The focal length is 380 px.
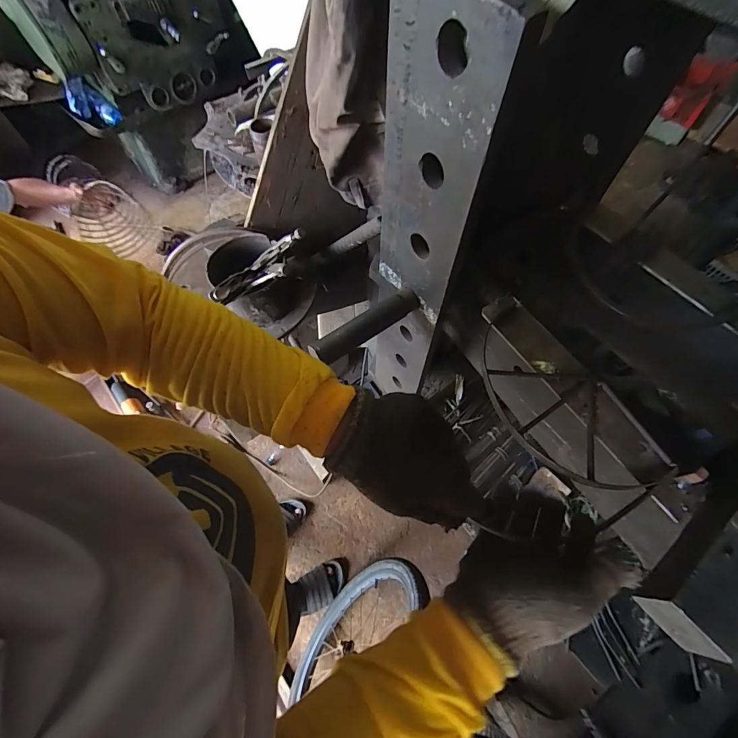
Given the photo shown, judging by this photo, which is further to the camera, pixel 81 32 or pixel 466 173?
pixel 81 32

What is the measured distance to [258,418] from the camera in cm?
31.4

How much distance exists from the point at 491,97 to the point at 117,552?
361 mm

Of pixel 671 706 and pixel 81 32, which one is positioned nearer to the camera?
pixel 671 706

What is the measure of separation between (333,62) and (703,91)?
2408 mm

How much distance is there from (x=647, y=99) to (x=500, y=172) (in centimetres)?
17.1

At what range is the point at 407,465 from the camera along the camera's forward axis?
0.293 meters

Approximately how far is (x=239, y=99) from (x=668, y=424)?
1076 millimetres

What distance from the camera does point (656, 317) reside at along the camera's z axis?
485 millimetres

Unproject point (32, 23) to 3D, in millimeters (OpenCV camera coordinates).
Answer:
(-1127, -1156, 1266)

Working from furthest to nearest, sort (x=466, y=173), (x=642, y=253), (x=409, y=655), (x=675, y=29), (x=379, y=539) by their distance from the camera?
(x=379, y=539) > (x=642, y=253) > (x=675, y=29) > (x=466, y=173) > (x=409, y=655)

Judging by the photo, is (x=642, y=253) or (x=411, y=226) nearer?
(x=411, y=226)

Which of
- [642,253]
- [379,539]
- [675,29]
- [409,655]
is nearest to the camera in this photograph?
[409,655]

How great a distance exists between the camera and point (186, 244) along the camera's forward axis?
562 millimetres

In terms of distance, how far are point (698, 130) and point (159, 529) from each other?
2.728m

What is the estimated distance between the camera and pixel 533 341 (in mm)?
432

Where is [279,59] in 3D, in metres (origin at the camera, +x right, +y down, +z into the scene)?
(-0.190, -0.654, 0.799)

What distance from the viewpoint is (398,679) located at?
27.2 cm

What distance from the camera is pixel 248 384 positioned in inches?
11.99

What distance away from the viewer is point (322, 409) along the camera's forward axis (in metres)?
0.301

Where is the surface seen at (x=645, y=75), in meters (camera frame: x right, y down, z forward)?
(0.303, -0.321, 0.414)

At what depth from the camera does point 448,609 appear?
30.0cm

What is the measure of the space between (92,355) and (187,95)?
6.411ft
